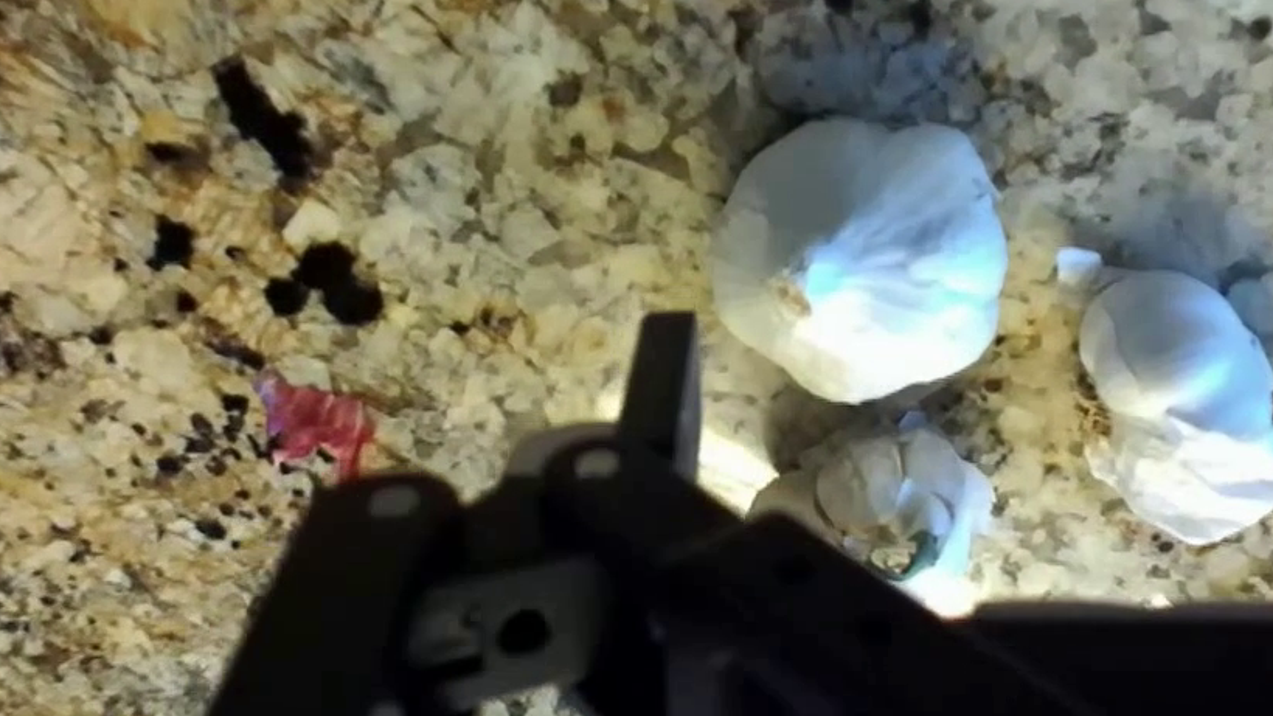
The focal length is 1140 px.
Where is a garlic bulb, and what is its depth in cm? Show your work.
Location: (859, 239)
Opposite edges: (712, 251), (1005, 272)
Span in the image = √((1005 - 712)² + (272 - 251)²) = 294 px
Actual span ≈ 6.0 cm
Depth = focal length × actual span / span in the image = 1140 × 6.0 / 294 = 23.3 cm
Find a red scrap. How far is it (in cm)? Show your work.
Location: (320, 418)
Opposite edges: (266, 412), (365, 445)
Span in the image = √((365 - 266)² + (445 - 412)²) = 104 px
Actual span ≈ 2.5 cm
Depth = focal length × actual span / span in the image = 1140 × 2.5 / 104 = 27.4 cm
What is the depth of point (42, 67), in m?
0.253
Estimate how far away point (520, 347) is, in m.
0.275
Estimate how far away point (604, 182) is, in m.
0.256
